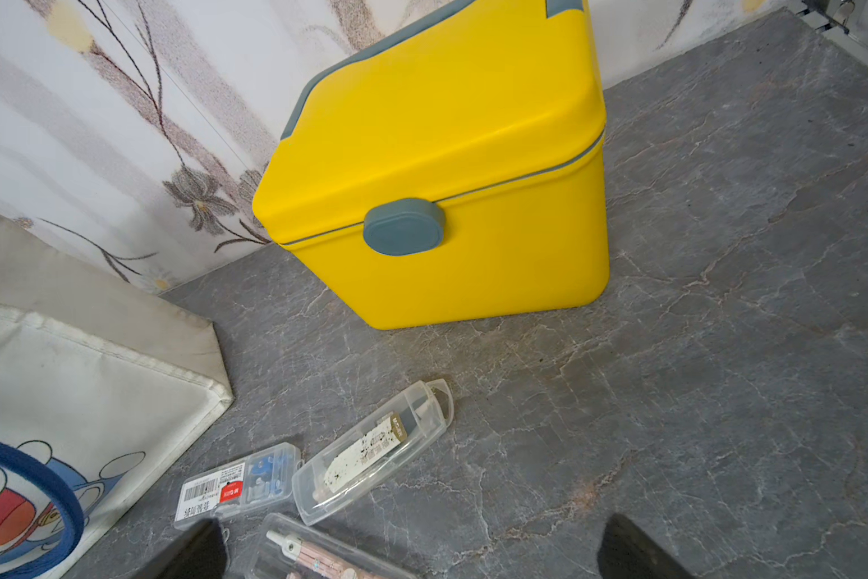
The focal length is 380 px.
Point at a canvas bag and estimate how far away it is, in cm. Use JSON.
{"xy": [13, 345], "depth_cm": 27.5}
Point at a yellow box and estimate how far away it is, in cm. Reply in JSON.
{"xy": [432, 192], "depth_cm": 19.8}
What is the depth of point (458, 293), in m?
0.275
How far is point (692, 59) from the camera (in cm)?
33.8
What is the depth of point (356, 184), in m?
0.208
